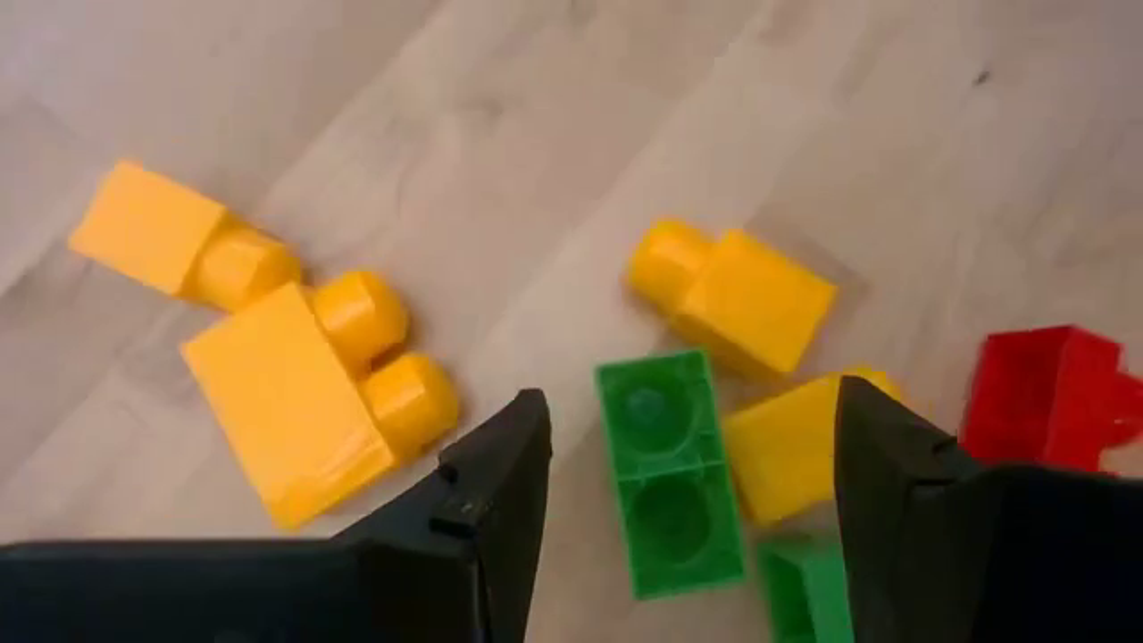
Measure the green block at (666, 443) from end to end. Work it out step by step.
Real size ≈ 6.3 cm
Edge pixels: (651, 358), (692, 590)
Apparent size = √((692 - 651)² + (590 - 358)²) = 236 px
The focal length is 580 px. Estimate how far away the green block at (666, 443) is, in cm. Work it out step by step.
Depth = focal length × real size / apparent size = 580 × 6.3 / 236 = 15.5 cm
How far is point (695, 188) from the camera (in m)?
0.206
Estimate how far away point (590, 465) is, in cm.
19.1
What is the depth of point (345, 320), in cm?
16.8
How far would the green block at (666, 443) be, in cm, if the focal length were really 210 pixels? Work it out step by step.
Depth = focal length × real size / apparent size = 210 × 6.3 / 236 = 5.6 cm
